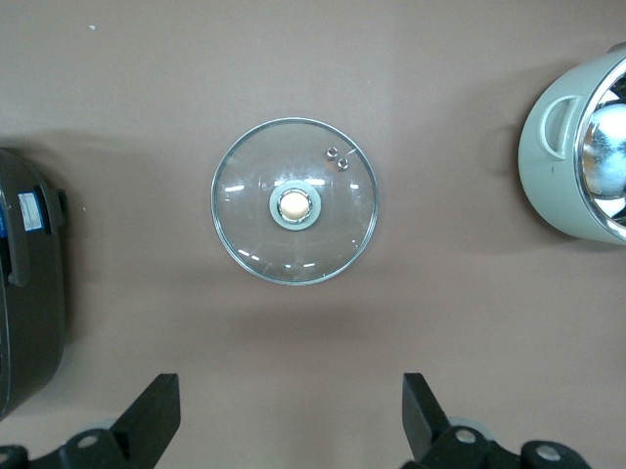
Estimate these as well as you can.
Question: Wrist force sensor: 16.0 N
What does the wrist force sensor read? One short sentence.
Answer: The wrist force sensor reads 16.0 N.

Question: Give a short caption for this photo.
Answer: Glass lid between two partly visible objects

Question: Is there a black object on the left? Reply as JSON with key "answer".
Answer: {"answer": "yes"}

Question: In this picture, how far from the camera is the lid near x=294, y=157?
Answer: ~538 millimeters

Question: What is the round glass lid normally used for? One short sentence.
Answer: It is used to cover a pot or pan while cooking.

